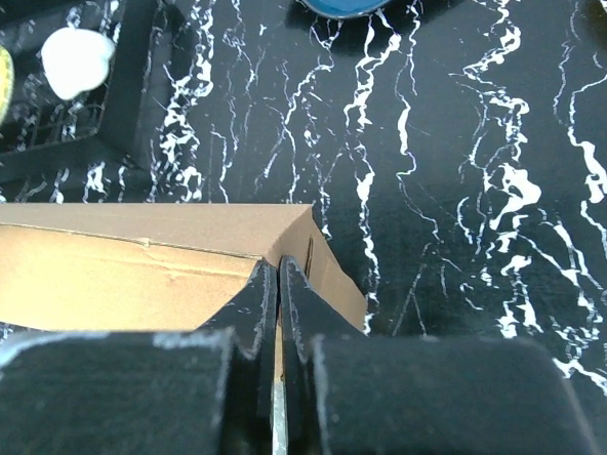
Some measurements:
For alignment with the box near [38, 265], the direction of travel is left.
